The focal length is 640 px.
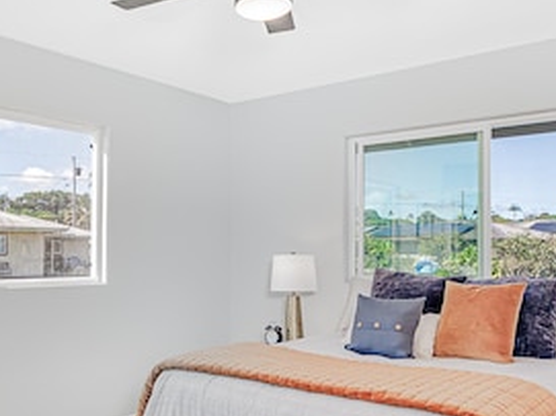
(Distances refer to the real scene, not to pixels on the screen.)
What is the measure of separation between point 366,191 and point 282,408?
2.55 meters

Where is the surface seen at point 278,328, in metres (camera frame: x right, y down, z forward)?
(-0.02, 0.85, 4.46)

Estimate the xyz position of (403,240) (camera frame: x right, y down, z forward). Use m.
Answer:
(0.81, 0.24, 4.56)

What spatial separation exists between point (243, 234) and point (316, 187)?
2.34ft

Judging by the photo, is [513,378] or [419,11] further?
[419,11]

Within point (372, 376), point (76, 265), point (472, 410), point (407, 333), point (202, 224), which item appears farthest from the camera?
point (202, 224)

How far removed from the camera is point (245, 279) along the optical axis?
16.5 feet

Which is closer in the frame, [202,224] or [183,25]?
[183,25]

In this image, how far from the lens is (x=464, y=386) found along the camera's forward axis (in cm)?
239

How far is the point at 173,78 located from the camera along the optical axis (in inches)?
176

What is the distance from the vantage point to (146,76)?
4.39m

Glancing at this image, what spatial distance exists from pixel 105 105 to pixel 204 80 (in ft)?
2.58

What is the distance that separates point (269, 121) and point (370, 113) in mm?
804

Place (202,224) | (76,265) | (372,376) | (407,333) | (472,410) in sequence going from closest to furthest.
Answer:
(472,410), (372,376), (407,333), (76,265), (202,224)

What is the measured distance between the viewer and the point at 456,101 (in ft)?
14.1

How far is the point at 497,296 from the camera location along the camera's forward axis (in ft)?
10.8

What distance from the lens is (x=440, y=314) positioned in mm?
3438

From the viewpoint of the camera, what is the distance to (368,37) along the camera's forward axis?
3850 mm

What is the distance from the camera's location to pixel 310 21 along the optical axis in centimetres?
357

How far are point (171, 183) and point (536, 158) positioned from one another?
2.30 m

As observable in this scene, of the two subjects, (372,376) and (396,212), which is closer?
(372,376)

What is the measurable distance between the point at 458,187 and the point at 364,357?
5.49ft

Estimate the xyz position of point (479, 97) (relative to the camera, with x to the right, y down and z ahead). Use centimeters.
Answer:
(117, -65, 422)
